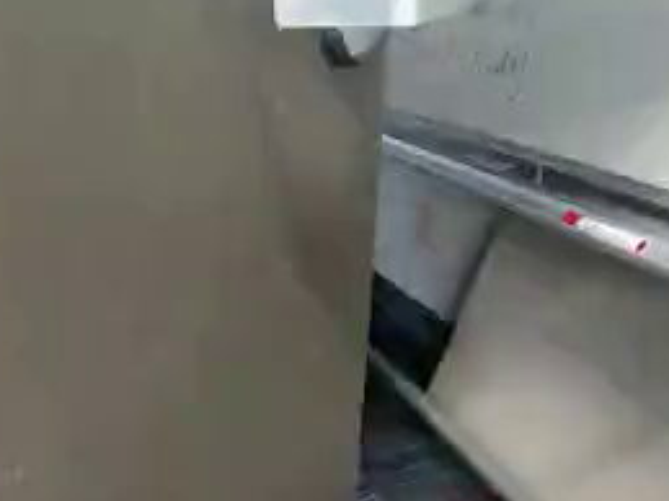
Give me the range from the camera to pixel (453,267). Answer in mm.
Close to 1750mm.
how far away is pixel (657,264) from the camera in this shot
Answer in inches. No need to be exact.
The depth is 33in.
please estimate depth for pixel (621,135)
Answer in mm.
I'd say 941mm.
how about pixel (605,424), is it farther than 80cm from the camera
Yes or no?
Yes
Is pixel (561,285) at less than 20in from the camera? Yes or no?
No
